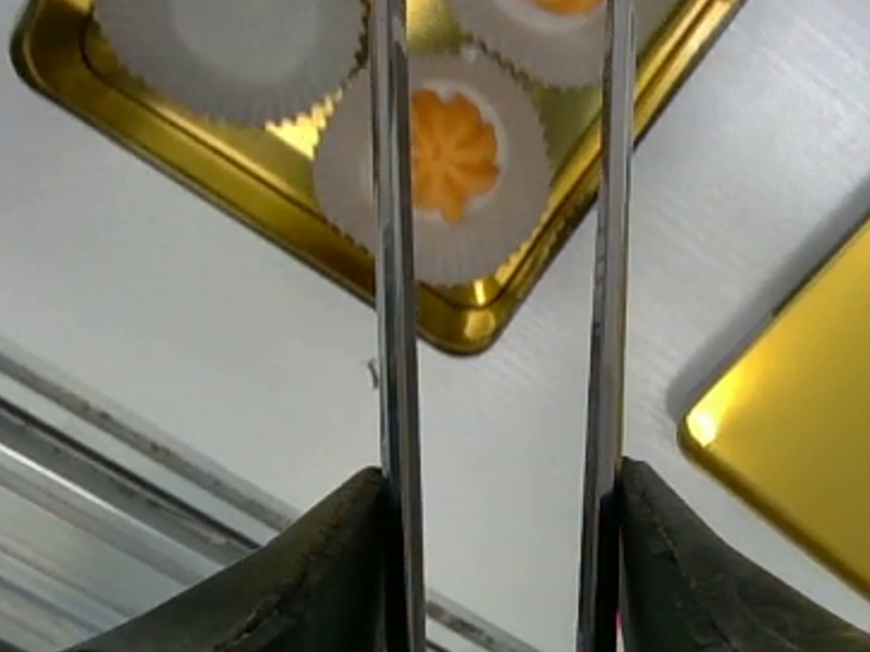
[request] Relative to the white pleated paper cup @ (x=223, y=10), does the gripper go away from or toward it when sliding slightly left in the camera's view?
[reply] toward
[request] If you push the white pleated paper cup toward the centre of the photo, on which side of it are you, right or left?
[reply] left
